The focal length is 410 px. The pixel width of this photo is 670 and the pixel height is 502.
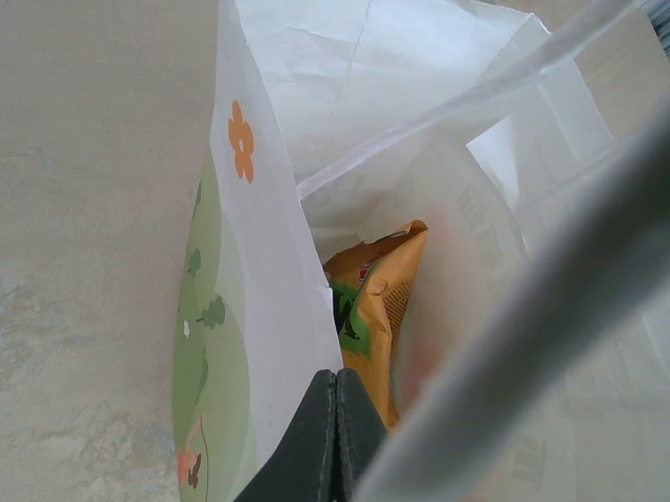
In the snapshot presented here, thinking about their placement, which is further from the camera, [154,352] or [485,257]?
[154,352]

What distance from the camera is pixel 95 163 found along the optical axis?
339 mm

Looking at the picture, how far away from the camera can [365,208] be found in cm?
28.7

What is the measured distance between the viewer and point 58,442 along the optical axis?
277 millimetres

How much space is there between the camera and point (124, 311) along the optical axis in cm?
31.3

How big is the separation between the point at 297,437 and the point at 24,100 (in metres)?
0.402

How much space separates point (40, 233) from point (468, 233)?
12.30 inches

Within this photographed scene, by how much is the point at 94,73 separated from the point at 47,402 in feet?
0.908

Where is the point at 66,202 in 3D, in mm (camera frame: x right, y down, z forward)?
(-212, -37, 324)

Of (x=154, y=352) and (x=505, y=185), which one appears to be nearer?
(x=505, y=185)

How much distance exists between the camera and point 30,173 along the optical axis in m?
0.322

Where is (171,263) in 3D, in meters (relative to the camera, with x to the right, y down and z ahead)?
(-0.131, 0.012, 0.334)

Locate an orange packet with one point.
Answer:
[382,303]

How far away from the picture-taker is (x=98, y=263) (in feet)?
1.043

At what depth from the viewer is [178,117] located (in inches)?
14.70

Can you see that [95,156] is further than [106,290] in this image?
Yes

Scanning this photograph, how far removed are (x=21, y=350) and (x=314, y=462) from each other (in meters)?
0.320

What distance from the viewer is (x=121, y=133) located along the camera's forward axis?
35.4 cm
